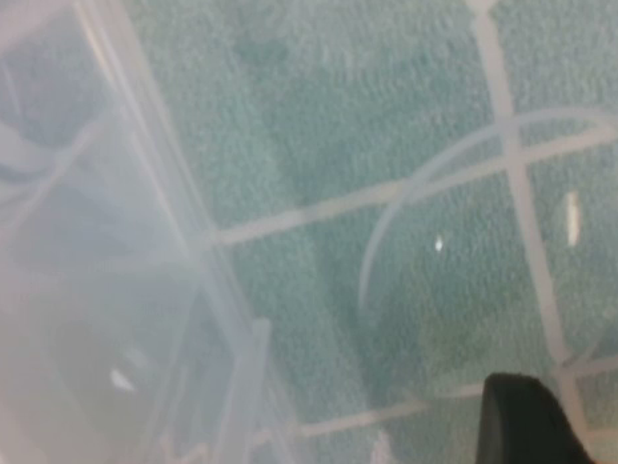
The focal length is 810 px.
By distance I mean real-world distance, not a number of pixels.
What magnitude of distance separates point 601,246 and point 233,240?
0.053 metres

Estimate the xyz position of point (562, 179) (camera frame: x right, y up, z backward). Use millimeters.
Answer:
(34, 7, -110)

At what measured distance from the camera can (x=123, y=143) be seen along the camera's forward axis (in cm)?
11.5

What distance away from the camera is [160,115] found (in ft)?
0.367

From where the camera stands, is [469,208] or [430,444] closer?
[469,208]

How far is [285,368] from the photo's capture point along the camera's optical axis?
0.427ft

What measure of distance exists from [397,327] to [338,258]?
0.59 inches

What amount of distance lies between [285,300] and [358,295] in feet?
0.037

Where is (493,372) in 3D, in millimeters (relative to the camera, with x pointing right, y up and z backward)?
(29, -22, -125)

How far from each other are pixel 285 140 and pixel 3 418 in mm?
74

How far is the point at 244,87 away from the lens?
10.8 centimetres

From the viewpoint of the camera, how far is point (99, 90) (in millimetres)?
111

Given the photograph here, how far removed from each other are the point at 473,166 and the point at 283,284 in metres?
0.034

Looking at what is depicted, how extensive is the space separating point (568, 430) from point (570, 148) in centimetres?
3.7

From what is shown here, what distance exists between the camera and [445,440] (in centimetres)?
13.4

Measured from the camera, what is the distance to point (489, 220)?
11.4cm

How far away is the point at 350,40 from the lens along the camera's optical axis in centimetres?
10.4

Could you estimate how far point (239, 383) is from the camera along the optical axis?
132 millimetres

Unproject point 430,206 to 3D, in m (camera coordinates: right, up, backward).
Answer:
(0.017, 0.004, -0.114)

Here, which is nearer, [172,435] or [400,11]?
[400,11]

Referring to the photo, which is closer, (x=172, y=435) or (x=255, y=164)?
(x=255, y=164)
